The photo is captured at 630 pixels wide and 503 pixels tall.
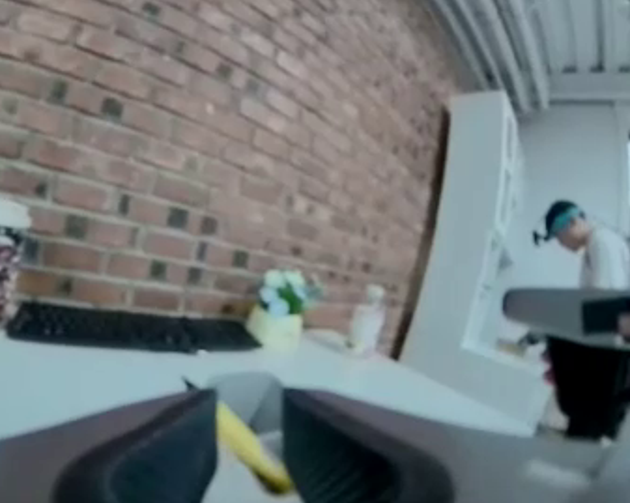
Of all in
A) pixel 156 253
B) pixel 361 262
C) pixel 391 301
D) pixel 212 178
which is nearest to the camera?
pixel 156 253

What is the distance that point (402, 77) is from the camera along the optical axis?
1048 mm

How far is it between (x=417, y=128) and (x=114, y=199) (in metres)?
1.188

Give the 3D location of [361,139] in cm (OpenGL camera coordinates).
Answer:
(16.0, 36.2, -89.7)

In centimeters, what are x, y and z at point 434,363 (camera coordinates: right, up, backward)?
(51.8, -46.6, -115.3)

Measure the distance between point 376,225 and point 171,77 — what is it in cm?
80.1

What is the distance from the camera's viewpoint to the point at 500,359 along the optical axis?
3.294ft

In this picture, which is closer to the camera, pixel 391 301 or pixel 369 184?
pixel 369 184

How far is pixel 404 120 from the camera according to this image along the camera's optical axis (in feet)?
3.561

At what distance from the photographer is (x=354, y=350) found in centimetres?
65.6

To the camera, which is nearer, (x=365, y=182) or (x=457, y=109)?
(x=365, y=182)

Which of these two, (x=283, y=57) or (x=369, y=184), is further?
(x=369, y=184)

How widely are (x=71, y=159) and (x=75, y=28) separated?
0.824ft

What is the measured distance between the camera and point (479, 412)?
0.507m

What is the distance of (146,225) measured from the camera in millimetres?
471

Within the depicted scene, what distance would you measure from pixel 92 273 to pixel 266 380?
1.279 ft

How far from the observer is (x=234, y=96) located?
1.830 feet

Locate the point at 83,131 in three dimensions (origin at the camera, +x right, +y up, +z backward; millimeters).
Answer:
(-389, 214, -357)

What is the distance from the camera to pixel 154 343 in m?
0.379

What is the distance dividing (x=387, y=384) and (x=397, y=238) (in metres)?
0.709

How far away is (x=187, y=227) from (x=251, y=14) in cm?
54.2

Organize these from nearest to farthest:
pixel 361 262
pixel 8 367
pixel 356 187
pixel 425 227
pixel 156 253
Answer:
pixel 8 367, pixel 156 253, pixel 356 187, pixel 361 262, pixel 425 227

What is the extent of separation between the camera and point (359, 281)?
3.326ft
